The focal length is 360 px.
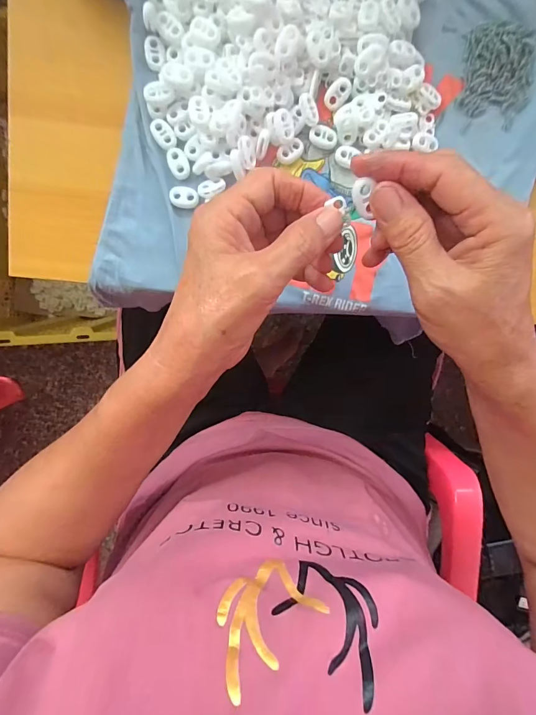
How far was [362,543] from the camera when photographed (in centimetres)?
25.6

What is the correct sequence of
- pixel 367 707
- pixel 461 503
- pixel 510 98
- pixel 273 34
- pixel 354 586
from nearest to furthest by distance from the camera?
pixel 367 707 < pixel 354 586 < pixel 273 34 < pixel 510 98 < pixel 461 503

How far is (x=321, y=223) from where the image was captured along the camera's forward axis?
0.20 metres

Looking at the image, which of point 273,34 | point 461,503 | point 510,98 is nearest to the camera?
point 273,34

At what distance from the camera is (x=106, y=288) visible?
0.30m

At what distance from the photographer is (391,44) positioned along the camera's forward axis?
268 mm

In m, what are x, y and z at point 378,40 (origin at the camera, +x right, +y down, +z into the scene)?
(0.080, -0.231, 0.265)

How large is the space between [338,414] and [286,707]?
1.106 ft

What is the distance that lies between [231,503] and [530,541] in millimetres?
238

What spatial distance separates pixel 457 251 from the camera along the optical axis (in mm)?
192

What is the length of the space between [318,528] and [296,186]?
22.3 centimetres

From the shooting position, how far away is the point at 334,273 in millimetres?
300

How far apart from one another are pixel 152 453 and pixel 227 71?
0.28 meters

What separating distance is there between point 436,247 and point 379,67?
0.17 m

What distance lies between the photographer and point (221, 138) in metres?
0.28

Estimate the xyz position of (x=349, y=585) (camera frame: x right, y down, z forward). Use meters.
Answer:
(0.043, 0.120, 0.192)

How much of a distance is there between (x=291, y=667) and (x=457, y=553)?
12.50 inches

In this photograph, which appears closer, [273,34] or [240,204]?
[240,204]

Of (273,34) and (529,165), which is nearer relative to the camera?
(273,34)

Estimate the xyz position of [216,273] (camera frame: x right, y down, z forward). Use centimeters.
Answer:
(-2.6, -4.3, 18.8)

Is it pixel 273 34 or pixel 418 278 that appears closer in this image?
pixel 418 278

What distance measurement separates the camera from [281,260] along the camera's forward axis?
0.610ft

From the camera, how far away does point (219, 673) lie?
154 mm
